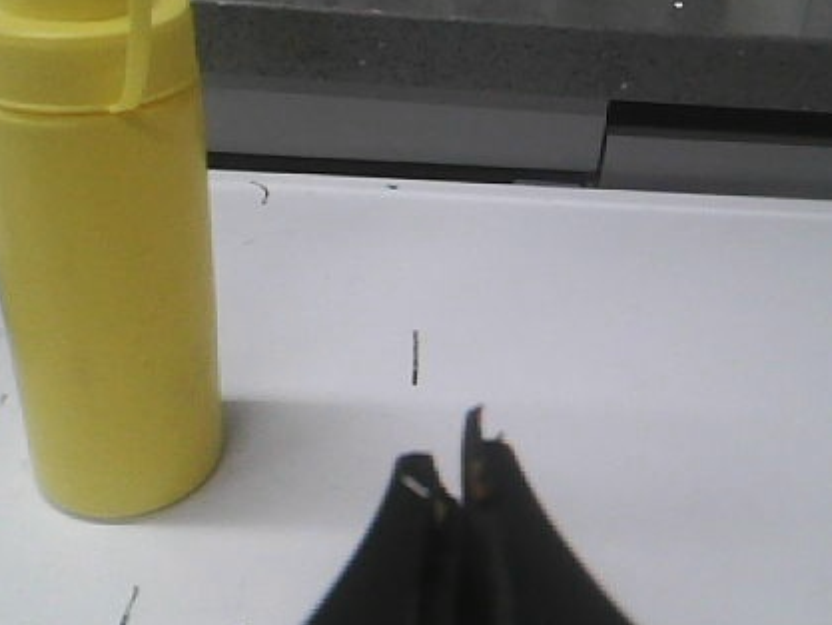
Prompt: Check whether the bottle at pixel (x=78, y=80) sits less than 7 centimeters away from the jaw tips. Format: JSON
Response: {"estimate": false}

